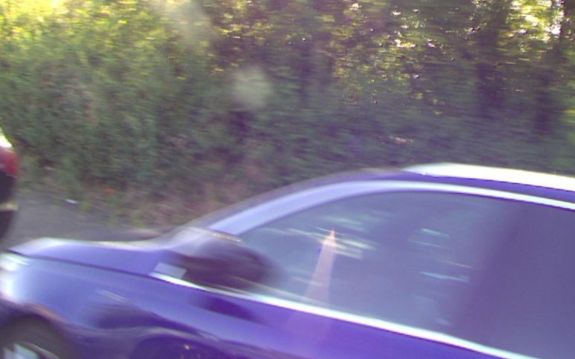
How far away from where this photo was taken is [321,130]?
22.3 ft

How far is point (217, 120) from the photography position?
7.71 m

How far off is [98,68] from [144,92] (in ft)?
3.59

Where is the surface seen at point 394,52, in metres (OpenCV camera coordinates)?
(1.14, -1.30, 7.64)

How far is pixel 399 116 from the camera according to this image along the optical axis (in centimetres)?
658

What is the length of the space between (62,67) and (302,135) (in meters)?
3.49

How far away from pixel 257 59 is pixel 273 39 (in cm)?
35

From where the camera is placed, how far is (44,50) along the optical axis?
925 centimetres

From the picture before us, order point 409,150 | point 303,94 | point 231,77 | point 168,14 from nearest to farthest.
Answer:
1. point 409,150
2. point 231,77
3. point 303,94
4. point 168,14

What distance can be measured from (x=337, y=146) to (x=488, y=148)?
1.38 metres

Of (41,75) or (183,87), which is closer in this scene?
(183,87)

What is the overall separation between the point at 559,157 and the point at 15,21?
8.32m

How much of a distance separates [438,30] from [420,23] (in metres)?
0.48

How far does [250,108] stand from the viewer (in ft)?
24.0

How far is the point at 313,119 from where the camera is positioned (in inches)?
282

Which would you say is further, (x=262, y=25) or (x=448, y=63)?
(x=262, y=25)

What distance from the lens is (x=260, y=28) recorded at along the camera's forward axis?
7.45 m

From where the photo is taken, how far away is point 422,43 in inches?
244

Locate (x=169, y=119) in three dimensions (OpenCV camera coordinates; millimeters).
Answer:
(-1236, -618, 7839)

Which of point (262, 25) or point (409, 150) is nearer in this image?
point (409, 150)

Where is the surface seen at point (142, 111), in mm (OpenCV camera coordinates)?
(-1523, -698, 7845)

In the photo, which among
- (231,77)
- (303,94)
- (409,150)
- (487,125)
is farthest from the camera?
(303,94)

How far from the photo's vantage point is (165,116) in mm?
7869
